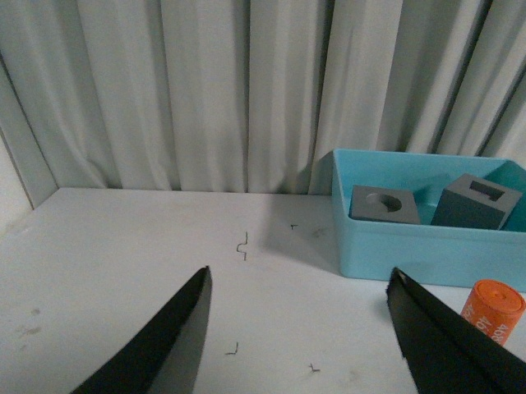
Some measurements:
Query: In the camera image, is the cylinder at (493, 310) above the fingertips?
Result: No.
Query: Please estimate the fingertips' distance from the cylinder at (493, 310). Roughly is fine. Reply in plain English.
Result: The cylinder at (493, 310) is located 323 mm from the end effector's fingertips.
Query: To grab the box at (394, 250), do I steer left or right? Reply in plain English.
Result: To bring the tool in line with the box at (394, 250), nudge it right.
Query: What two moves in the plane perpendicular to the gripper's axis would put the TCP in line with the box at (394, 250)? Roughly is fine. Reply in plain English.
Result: To line the gripper up with the box at (394, 250) in its own frame, it should move 164 mm right and 199 mm down.
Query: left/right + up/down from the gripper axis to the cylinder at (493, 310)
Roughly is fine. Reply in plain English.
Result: Aligning the claw with the cylinder at (493, 310) in the end effector's frame takes 220 mm right and 185 mm down.
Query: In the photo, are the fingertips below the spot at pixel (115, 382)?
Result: No.
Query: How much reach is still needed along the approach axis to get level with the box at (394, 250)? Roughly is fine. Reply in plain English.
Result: The axial distance from the jaws to the box at (394, 250) is 260 mm.
